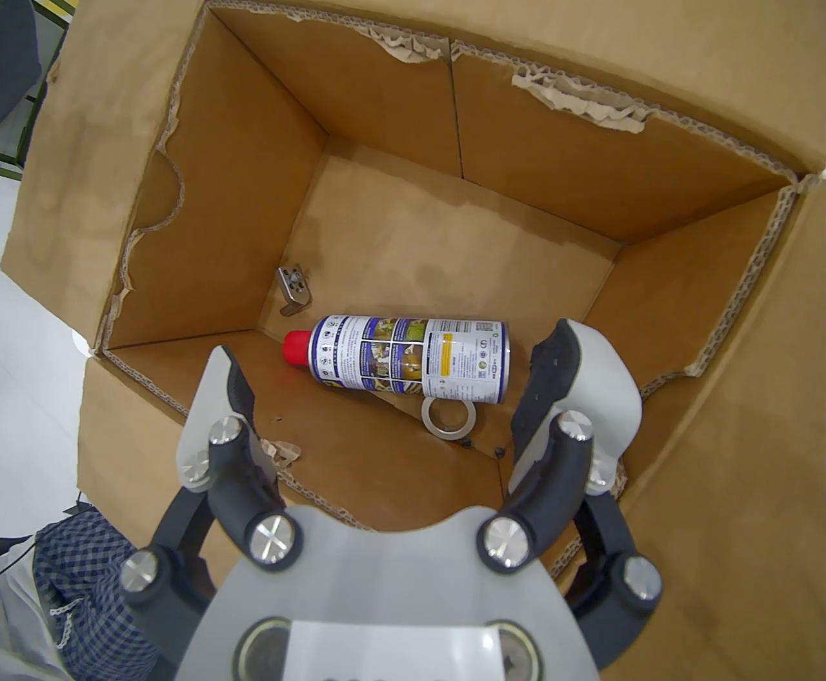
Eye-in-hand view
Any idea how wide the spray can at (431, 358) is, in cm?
That'd be about 5.8cm.
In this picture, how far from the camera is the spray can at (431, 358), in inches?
Around 8.9in.
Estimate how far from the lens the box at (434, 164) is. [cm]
It's roughly 26.3cm from the lens.
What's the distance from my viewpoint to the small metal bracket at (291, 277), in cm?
That's 29.9cm.
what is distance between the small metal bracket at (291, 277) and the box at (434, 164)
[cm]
They're about 16.8cm apart.
